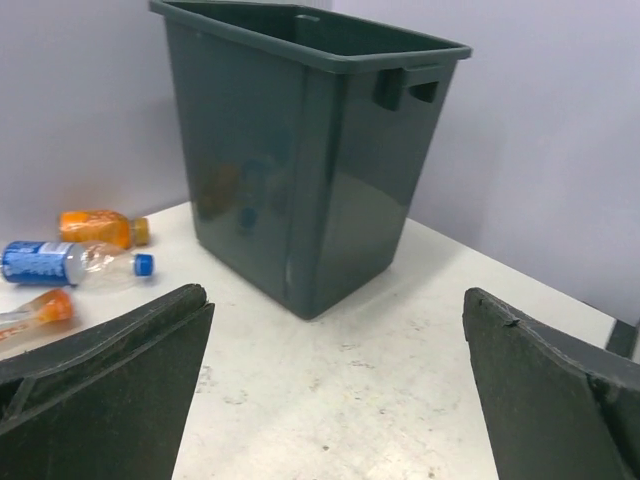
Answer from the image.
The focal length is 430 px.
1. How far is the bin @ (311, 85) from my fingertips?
0.299 m.
